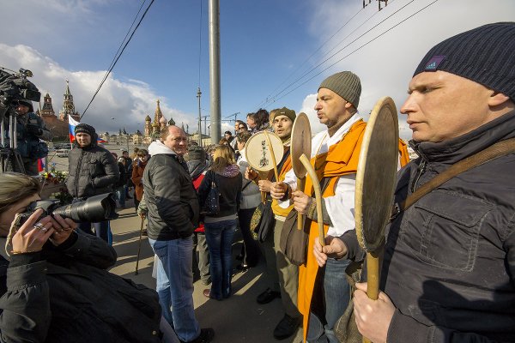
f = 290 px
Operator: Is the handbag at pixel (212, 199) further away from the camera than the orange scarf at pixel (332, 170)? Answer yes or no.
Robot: yes
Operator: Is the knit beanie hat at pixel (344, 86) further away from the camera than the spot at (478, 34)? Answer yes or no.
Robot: yes
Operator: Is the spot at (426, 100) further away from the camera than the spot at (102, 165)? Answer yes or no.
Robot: no
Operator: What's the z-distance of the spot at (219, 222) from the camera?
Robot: 2.58 m
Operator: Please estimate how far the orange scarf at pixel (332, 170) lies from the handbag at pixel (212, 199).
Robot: 1.24 m
